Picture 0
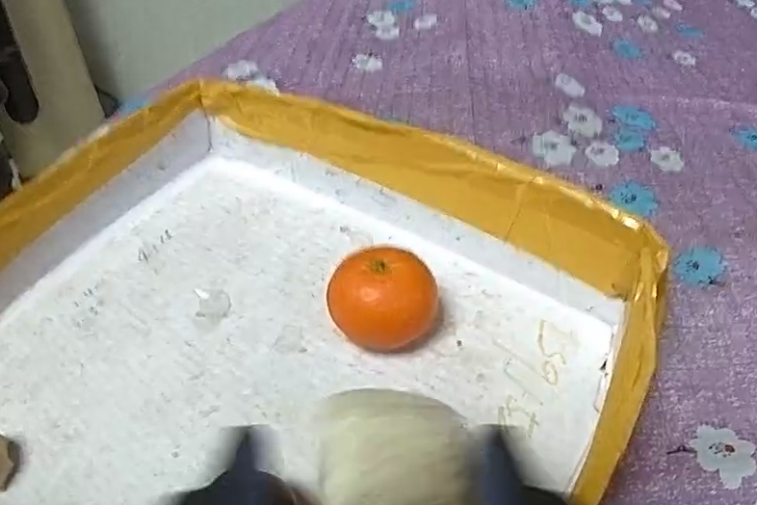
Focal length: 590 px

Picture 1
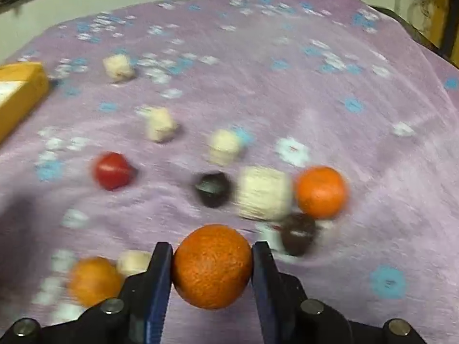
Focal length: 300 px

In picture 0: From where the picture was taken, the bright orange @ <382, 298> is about 18 centimeters away.
